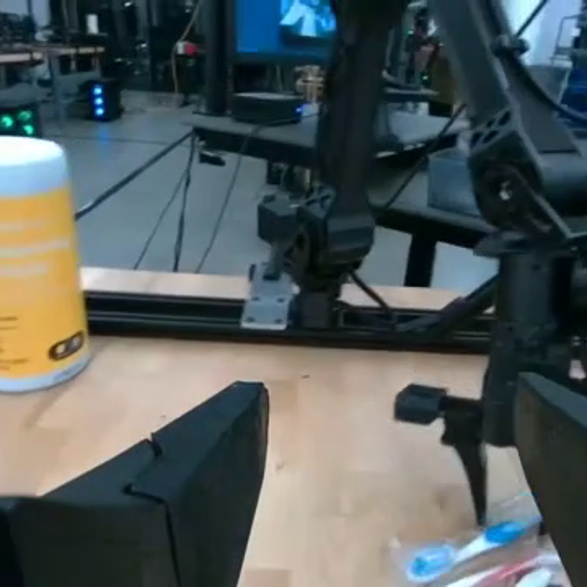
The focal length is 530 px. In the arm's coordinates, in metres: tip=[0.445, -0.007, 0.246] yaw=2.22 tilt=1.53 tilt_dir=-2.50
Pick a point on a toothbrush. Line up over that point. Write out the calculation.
Toothbrush: at (436, 560)
Going straight down, the gripper lands: below the picture
Error right in the picture ≈ 0.070 m
Error up in the picture ≈ 0.168 m
Picture right, in the arm's axes = (cos(yaw), sin(yaw)) = (cos(2.22), sin(2.22)) = (-0.605, 0.797)
Picture up, in the arm's axes = (-sin(yaw), cos(yaw)) = (-0.797, -0.605)
Move = error right * picture right + error up * picture up = 0.070 * (-0.605, 0.797) + 0.168 * (-0.797, -0.605) = (-0.176, -0.046) m
Target = tip + move = (0.445, -0.007) + (-0.176, -0.046) = (0.269, -0.053) m
Length of the move = sqrt((-0.176)^2 + (-0.046)^2) = 0.182 m
Lined up before the move (within 0.02 m)? 0.182 >= 0.02, so no
